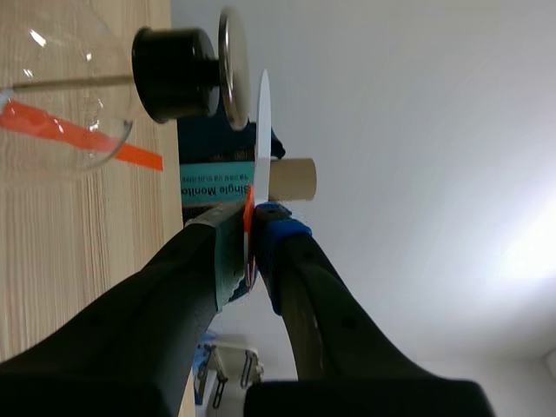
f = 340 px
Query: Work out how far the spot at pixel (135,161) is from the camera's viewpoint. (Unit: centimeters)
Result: 36.5 cm.
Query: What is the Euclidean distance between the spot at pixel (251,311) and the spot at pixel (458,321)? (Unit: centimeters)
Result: 112.9 cm.
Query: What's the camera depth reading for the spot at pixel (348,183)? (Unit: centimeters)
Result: 117.2 cm.
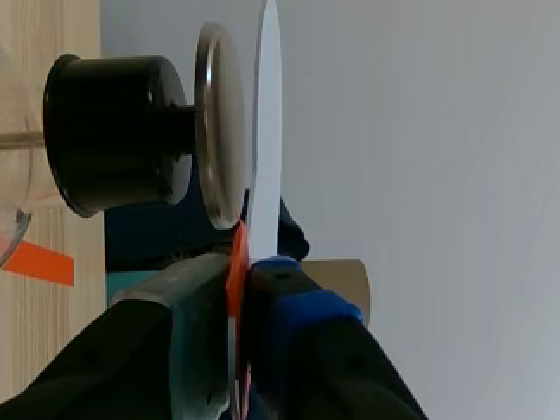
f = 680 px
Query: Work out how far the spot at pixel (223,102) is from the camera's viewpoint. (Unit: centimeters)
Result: 15.5 cm.
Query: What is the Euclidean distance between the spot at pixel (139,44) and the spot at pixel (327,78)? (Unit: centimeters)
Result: 26.3 cm.
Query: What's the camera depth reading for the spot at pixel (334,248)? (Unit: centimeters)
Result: 111.3 cm.
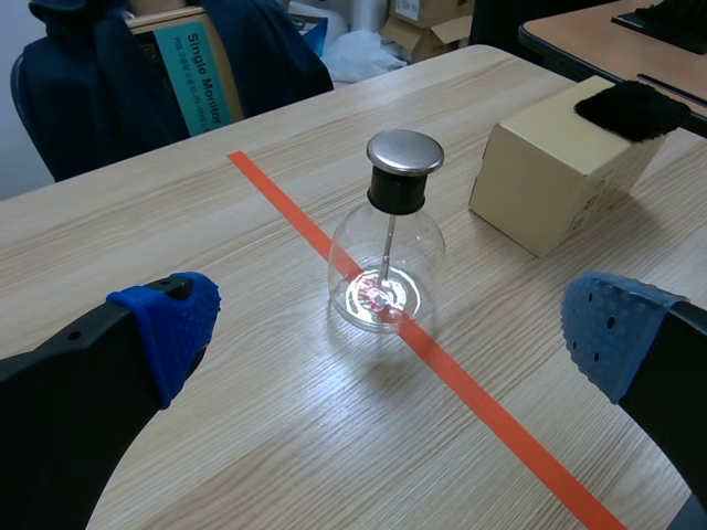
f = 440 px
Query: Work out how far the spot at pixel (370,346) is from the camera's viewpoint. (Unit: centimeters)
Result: 35.4 cm.
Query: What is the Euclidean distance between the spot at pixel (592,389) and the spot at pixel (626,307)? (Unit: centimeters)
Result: 29.2 cm.
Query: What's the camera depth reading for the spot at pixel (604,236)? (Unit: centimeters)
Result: 45.0 cm.
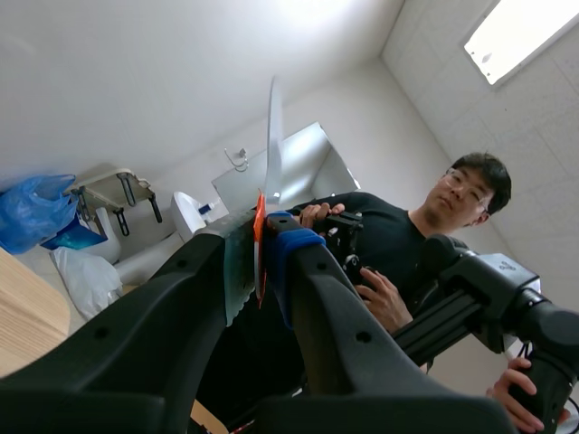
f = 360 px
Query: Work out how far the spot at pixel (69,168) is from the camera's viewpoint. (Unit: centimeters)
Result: 179.9 cm.
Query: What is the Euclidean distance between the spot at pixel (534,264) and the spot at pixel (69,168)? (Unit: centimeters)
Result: 268.3 cm.
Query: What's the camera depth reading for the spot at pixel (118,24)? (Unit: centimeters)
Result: 119.6 cm.
